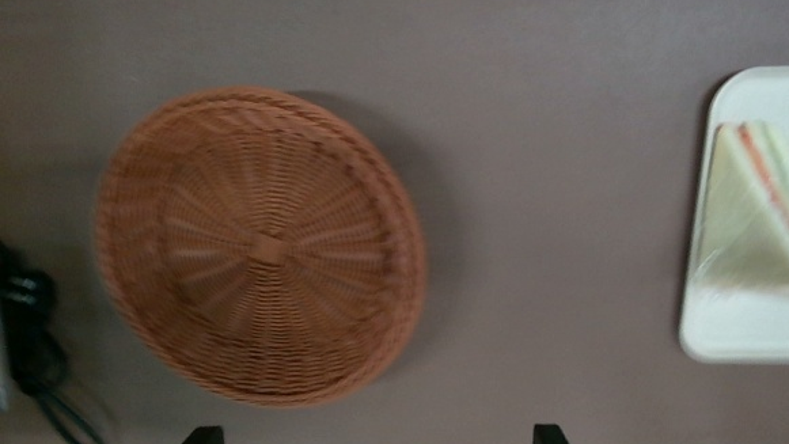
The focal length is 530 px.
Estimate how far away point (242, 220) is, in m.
0.49
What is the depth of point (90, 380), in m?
0.58
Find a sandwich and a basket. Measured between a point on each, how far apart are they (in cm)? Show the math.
Sandwich: at (762, 238), depth ≈ 47.0 cm
Basket: at (261, 249), depth ≈ 49.6 cm
Gap across the image ≈ 45.8 cm
Depth gap = 49.6 - 47.0 = 2.6 cm
Distance = sqrt(gap across the image^2 + depth gap^2) = sqrt(45.8^2 + 2.6^2) = 45.9 cm
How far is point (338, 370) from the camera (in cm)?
50.1
